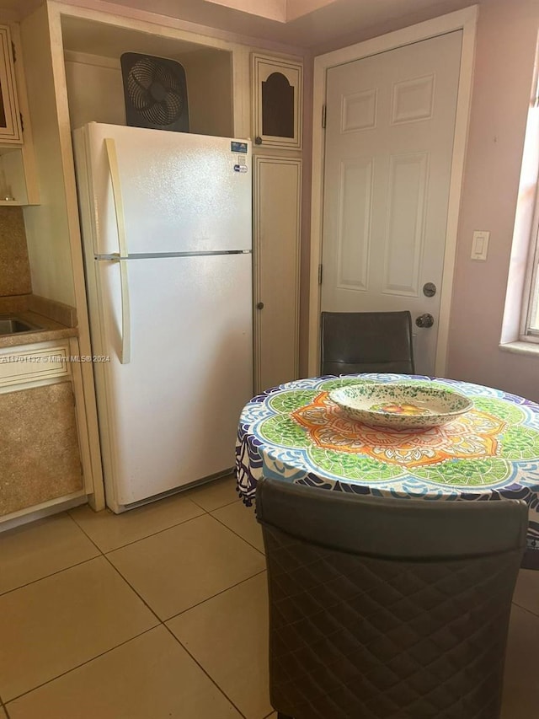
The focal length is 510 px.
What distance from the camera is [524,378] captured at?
2.23 m

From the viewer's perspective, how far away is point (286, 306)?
9.87 feet

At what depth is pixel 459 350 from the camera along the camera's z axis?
8.00 ft

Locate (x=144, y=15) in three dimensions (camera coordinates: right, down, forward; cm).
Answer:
(-54, -150, 224)

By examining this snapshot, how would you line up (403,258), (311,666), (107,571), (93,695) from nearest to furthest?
(311,666)
(93,695)
(107,571)
(403,258)

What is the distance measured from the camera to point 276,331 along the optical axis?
9.82ft

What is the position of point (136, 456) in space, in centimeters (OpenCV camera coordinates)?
(-63, 46, 244)

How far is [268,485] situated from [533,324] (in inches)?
72.6

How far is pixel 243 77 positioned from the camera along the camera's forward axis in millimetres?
2572

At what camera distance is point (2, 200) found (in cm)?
251

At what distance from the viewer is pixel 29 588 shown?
2.02 m

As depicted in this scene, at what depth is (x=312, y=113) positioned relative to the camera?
2.85 metres

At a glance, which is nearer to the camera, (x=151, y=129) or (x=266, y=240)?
(x=151, y=129)

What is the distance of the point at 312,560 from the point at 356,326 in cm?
152

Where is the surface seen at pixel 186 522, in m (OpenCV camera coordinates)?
(-0.40, 0.78, 2.46)

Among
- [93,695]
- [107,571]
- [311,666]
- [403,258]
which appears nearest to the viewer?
[311,666]

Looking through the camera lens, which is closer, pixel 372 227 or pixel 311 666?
pixel 311 666

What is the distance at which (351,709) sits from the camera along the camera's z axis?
1014 millimetres

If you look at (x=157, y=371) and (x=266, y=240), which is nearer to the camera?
(x=157, y=371)

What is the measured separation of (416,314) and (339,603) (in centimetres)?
185

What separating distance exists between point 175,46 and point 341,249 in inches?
51.0

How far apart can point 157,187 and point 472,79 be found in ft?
4.64

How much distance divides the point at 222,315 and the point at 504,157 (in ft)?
4.69
